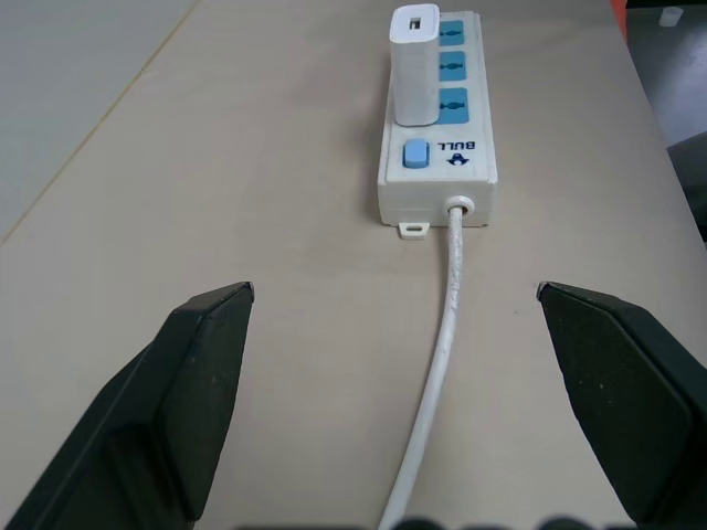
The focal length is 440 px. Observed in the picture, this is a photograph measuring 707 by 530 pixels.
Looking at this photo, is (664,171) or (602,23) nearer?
(664,171)

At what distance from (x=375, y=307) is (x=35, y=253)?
0.648 ft

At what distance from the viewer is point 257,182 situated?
0.265m

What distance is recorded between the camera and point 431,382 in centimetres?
18.5

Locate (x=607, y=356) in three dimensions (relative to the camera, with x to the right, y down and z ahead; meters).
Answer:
(0.045, 0.016, 0.076)

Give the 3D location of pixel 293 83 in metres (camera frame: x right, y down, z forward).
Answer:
(-0.045, -0.137, 0.322)

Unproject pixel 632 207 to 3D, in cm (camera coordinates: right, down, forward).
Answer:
(15.5, -3.4, 24.0)

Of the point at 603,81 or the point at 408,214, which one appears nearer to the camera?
the point at 408,214

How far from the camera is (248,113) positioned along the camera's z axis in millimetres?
306

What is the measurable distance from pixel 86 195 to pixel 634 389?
0.300 meters

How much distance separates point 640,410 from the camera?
2.68 inches

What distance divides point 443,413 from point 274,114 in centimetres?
22.7

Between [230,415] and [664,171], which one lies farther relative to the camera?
[664,171]

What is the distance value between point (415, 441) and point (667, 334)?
0.120 m

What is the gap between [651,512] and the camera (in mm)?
66

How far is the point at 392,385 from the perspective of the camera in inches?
7.39

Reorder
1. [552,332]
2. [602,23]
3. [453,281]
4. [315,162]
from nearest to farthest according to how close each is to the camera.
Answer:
[552,332], [453,281], [315,162], [602,23]

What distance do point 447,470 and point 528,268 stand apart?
0.107 meters

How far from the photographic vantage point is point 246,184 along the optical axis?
265 mm

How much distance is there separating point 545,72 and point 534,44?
0.038 meters

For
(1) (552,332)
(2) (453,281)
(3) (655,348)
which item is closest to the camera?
(3) (655,348)

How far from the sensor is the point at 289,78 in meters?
0.326

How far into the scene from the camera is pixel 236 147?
0.936 ft
